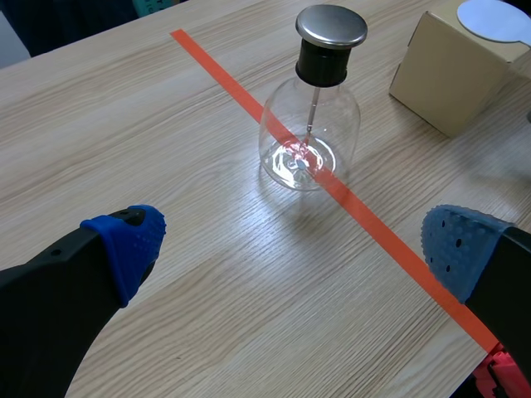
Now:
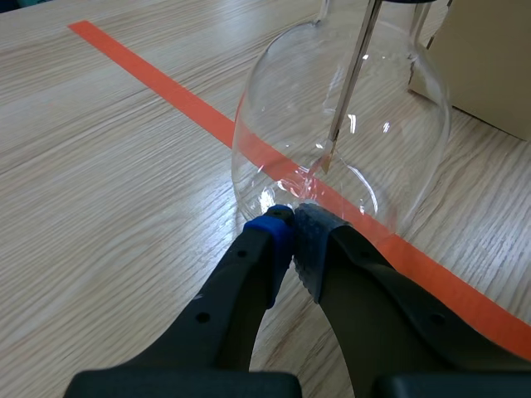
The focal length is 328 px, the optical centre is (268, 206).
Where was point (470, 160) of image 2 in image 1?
[406, 147]
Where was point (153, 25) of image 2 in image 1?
[224, 34]
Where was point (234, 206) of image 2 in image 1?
[259, 160]
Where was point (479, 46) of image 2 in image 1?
[423, 76]
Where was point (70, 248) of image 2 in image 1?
[178, 171]
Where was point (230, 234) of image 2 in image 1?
[255, 173]
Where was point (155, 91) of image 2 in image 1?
[222, 86]
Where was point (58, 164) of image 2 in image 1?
[170, 128]
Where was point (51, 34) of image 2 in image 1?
[161, 40]
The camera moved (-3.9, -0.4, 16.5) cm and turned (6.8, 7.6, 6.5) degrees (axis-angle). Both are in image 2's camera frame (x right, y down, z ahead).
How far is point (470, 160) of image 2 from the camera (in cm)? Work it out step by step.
Match in image 1: (406, 147)
Lens distortion: small
Corrected for the turn = (406, 147) rotated by (-6.8, -7.6, -6.5) degrees = (351, 176)
Disparity in x = 351 − 470 = -119 px
Pixels from centre = 351 − 268 = 83 px
Depth = (focal length × move right − pixels from centre × move ahead) / disparity = (328 × (-3.9) − 83 × 16.5) / (-119) = (-1279.2 − 1369.5) / (-119) = -2648.7 / (-119) = 22.3 cm
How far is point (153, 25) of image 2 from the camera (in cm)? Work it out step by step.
Match in image 1: (224, 34)
Lens distortion: small
Corrected for the turn = (224, 34) rotated by (-6.8, -7.6, -6.5) degrees = (165, 85)
Disparity in y = 85 − 25 = 60 px
Pixels from centre = 85 − 206 = -121 px
Depth = (focal length × move down − pixels from centre × move ahead) / disparity = (328 × (-0.4) − (-121) × 16.5) / 60 = (-131.2 − (-1996.5)) / 60 = 1865.3 / 60 = 31.1 cm
